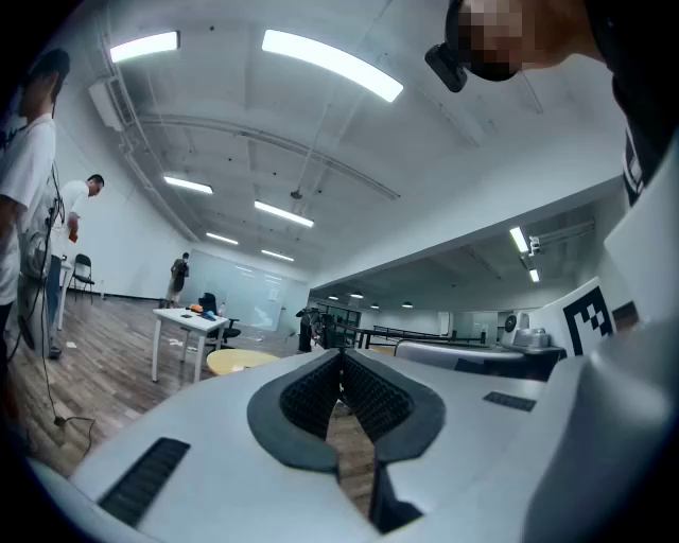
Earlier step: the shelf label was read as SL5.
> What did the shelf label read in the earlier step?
The shelf label read SL5.
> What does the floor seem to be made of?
Wood or wood-look planks
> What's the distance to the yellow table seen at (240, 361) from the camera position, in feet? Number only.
3.1
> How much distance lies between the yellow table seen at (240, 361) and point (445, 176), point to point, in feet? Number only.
10.3
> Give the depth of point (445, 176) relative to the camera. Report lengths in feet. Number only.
6.2
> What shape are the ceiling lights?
Long and rectangular
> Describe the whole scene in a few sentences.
A gripper with dark textured fingers is seen up close in a large white room with long ceiling lights. Several people stand around the room, mostly on the left, with tables and chairs behind the gripper. Another person leans in close at the top right, with the face blurred out.
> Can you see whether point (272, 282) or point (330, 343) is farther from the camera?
point (272, 282)
